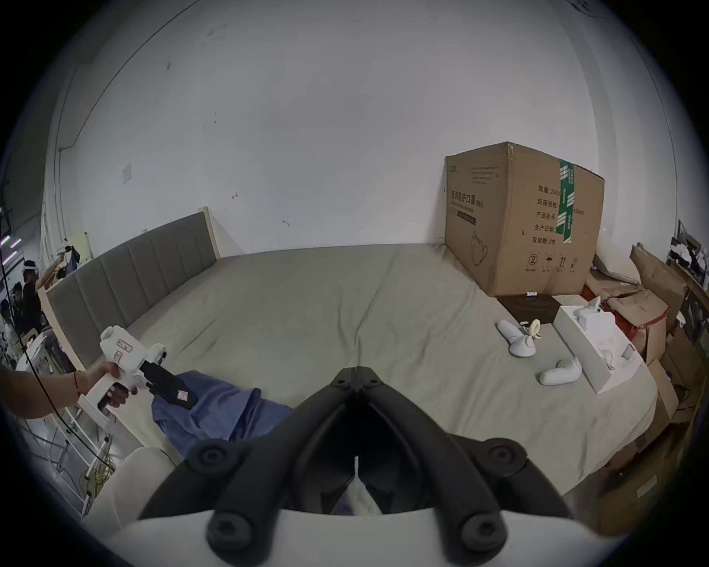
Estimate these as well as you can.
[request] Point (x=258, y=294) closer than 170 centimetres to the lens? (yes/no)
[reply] yes
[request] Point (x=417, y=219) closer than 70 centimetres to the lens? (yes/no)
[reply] no
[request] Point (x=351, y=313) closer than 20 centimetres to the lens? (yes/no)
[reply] no
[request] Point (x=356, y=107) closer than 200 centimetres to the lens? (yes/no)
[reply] yes
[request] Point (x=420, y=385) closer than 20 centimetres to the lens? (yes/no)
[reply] no
